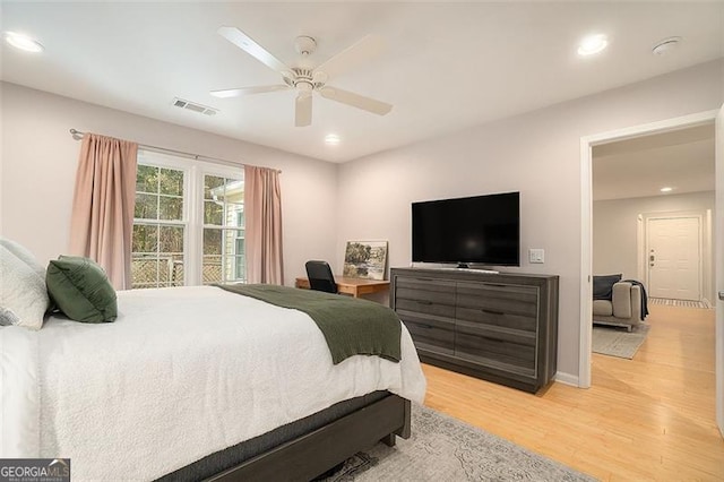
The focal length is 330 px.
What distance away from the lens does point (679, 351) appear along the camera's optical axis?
12.7ft

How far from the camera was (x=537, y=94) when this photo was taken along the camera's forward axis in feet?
9.37

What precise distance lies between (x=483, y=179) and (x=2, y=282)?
3.60 meters

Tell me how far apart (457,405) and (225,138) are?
12.4 feet

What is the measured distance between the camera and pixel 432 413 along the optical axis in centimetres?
239

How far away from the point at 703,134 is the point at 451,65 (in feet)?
7.26

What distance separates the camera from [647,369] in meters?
3.30

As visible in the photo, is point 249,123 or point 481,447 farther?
point 249,123

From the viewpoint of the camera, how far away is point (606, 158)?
4773mm

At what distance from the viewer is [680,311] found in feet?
20.5

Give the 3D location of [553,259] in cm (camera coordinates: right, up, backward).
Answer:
(176, -17, -306)

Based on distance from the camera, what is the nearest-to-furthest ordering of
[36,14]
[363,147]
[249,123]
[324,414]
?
[324,414] → [36,14] → [249,123] → [363,147]

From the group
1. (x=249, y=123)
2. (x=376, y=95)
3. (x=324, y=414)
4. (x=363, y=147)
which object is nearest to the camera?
(x=324, y=414)

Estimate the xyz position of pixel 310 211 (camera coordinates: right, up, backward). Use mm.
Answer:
(-756, 440, -4887)

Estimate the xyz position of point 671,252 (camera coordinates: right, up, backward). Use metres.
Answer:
(7.01, -0.27, -7.54)

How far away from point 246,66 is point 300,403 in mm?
2332

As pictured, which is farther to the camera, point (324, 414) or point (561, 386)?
point (561, 386)

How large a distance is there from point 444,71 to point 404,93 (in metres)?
0.44

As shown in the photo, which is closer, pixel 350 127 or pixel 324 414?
pixel 324 414

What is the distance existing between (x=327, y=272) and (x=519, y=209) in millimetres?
2067

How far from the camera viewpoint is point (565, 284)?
2.99 meters

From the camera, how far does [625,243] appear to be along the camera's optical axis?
8031 mm

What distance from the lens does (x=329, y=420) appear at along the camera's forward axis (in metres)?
1.59
